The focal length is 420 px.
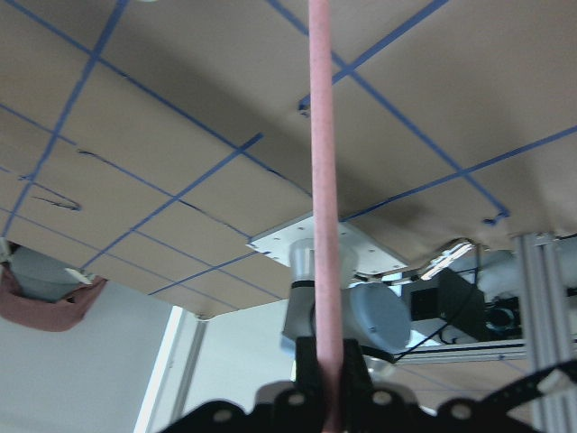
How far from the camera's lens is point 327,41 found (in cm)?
16.7

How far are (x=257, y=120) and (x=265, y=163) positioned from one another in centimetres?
10.0

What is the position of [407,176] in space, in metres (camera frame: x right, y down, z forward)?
(0.187, -0.065, 0.674)

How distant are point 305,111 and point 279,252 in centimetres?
41.2

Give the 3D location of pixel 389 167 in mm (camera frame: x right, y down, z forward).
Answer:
(156, -78, 663)

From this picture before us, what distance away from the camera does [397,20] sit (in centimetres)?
46.1

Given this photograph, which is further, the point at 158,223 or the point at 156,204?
the point at 158,223

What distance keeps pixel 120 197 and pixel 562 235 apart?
0.853m

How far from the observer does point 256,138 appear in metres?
0.653

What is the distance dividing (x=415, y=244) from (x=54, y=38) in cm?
70.2

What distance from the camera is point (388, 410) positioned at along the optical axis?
0.109 meters

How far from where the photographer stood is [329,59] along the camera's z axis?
0.544 feet

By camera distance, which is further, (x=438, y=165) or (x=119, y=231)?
(x=119, y=231)

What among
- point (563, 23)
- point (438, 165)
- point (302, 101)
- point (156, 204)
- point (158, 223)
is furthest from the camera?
point (158, 223)

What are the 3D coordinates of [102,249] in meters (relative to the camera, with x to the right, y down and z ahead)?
(-0.508, 0.089, 1.133)

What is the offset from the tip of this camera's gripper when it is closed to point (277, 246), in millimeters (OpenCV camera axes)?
(-40, 8, 748)

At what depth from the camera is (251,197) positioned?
0.797 meters

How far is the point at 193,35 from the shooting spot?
0.522 m

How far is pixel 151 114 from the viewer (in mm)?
652

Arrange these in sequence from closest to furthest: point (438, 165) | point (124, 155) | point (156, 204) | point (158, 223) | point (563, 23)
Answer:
point (563, 23)
point (438, 165)
point (124, 155)
point (156, 204)
point (158, 223)

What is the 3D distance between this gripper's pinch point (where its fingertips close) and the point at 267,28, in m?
0.437

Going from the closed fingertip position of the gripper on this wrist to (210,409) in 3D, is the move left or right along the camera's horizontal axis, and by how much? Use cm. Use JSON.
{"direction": "left", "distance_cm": 3.2}

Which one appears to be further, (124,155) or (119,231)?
(119,231)

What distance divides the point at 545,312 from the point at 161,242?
816 mm

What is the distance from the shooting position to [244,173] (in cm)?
73.6

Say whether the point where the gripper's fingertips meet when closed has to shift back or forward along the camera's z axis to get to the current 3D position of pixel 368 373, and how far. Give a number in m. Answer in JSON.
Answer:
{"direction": "back", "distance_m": 0.026}

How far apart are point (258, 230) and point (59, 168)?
41.7cm
